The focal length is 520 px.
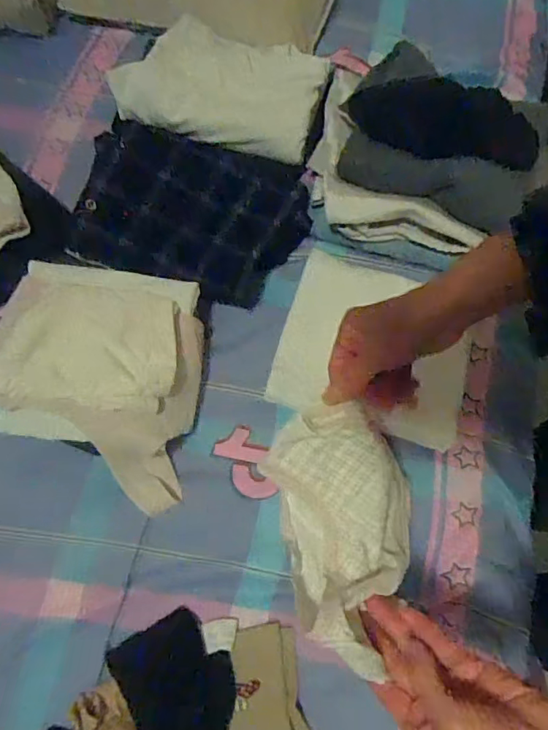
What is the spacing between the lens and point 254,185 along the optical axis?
649mm

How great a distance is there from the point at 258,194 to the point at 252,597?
1.557 ft

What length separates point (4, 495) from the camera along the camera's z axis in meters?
0.58

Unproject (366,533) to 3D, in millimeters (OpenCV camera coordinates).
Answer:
(78, 142, 434)

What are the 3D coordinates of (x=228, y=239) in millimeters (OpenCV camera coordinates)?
(-58, -159, 651)

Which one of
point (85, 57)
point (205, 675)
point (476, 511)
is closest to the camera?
point (205, 675)

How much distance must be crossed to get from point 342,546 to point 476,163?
0.44 m

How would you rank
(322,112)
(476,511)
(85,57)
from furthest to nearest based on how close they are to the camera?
(85,57) > (322,112) > (476,511)

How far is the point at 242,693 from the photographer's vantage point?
52.2cm

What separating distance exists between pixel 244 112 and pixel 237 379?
330mm

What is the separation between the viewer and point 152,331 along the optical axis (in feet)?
1.85

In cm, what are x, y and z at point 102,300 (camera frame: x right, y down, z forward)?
(-18.4, -7.0, 55.5)

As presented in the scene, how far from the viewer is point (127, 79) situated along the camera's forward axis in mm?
631

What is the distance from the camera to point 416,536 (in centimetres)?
58.3

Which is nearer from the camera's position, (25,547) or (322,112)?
(25,547)

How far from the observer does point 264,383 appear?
63.5cm

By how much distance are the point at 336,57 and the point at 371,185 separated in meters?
0.24

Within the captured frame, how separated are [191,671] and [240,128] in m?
0.62

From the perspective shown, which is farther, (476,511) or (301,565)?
(476,511)

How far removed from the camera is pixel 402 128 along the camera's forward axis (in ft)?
1.93

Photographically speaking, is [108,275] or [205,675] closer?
[205,675]

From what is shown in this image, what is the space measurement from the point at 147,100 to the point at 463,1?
0.51m

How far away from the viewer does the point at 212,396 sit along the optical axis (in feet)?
2.05
